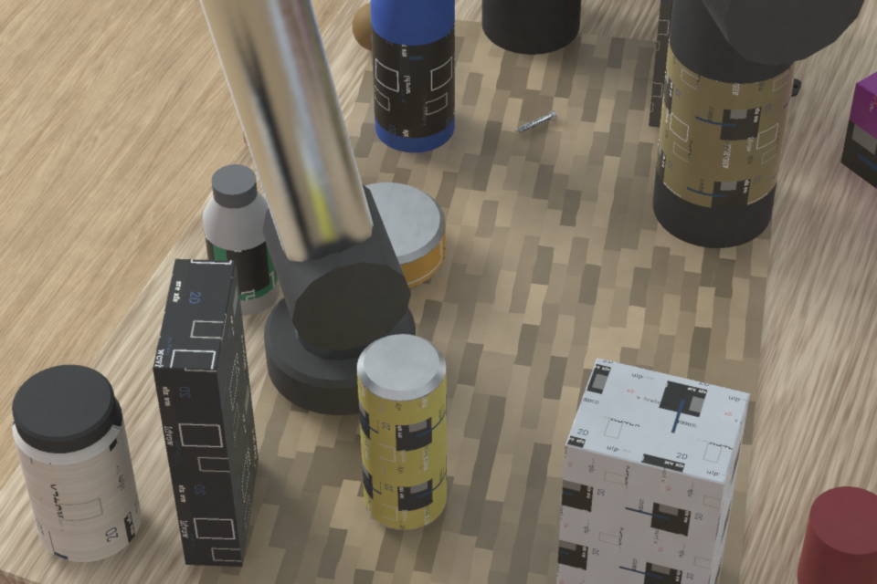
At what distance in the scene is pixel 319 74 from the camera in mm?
1125

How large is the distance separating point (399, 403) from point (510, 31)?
1.643ft

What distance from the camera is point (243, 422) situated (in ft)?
3.93

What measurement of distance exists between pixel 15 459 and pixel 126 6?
0.89 metres

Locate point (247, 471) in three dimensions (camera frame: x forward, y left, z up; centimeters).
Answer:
(122.2, 12.0, -11.3)

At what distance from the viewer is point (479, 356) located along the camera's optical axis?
1339 mm

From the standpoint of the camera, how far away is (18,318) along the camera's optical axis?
252.8cm

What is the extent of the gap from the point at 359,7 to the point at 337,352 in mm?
428

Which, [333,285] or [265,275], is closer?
[333,285]

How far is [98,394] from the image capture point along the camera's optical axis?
1.16m

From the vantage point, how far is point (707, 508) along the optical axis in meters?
1.07

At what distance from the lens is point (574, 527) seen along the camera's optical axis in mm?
1122

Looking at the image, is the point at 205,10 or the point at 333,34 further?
the point at 333,34

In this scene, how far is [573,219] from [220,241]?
27.2 centimetres

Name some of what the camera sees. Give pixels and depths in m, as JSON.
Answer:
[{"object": "bolt", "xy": [537, 122], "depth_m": 1.499}, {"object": "can", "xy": [403, 431], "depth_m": 1.160}]

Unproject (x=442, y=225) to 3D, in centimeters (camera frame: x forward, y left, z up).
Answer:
(138.1, -0.3, 4.7)

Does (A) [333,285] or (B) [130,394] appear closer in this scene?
(A) [333,285]

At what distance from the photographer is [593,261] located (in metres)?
1.40
